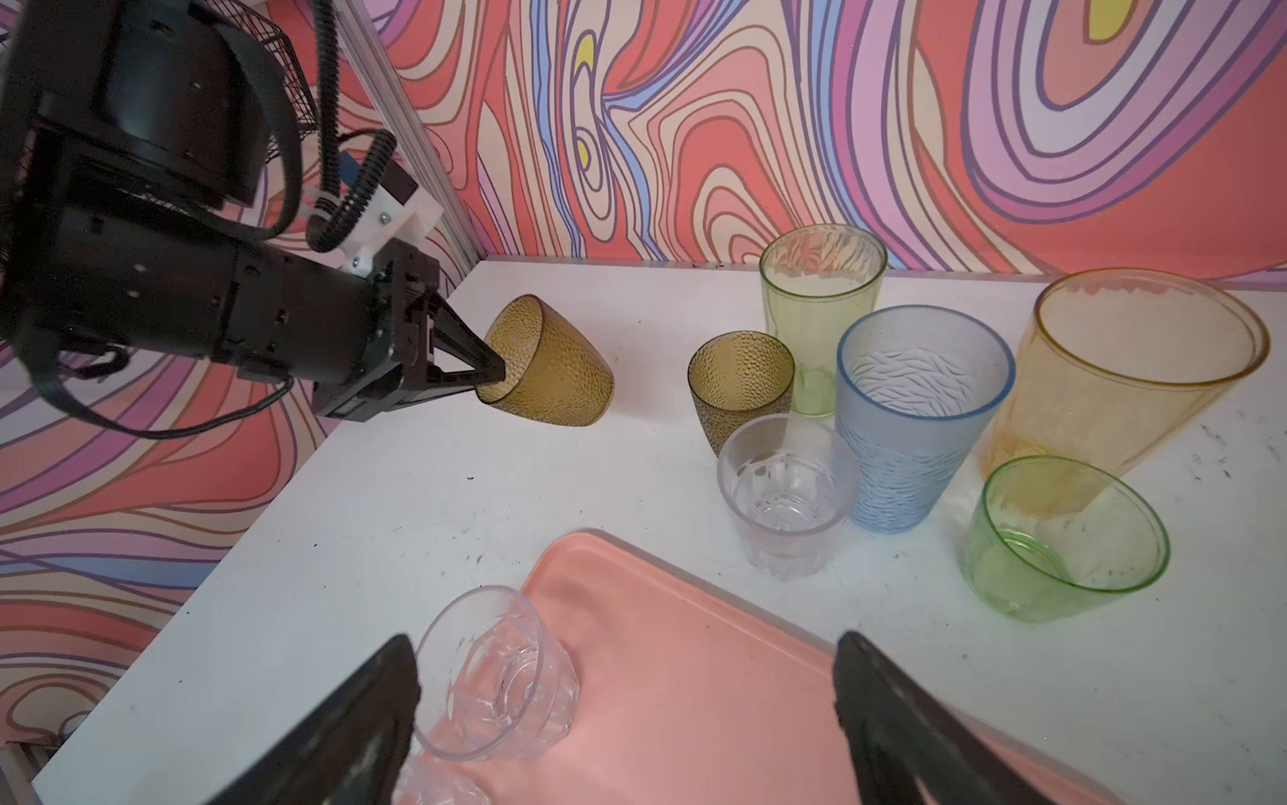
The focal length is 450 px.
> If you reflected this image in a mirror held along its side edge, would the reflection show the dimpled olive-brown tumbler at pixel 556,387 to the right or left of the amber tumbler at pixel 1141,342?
Right
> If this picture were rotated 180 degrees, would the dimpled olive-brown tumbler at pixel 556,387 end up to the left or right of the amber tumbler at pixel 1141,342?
Right
